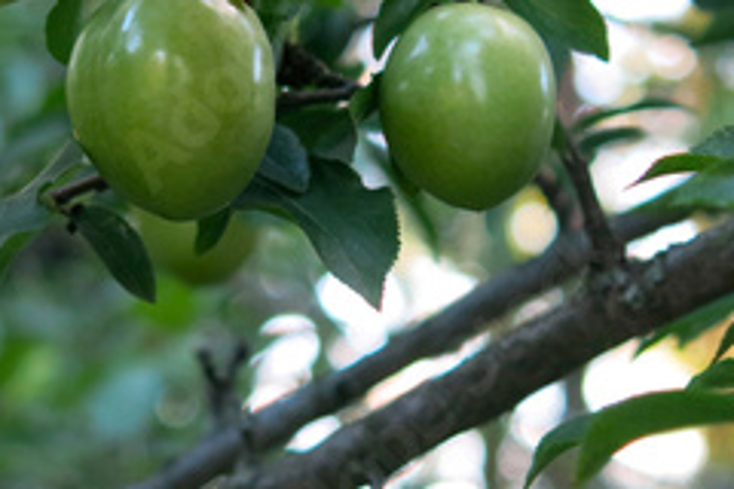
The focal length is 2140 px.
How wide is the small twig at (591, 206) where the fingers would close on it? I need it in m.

0.004 metres.

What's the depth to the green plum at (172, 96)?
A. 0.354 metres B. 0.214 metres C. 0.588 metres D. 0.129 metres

A

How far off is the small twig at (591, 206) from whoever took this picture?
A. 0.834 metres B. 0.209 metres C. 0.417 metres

C

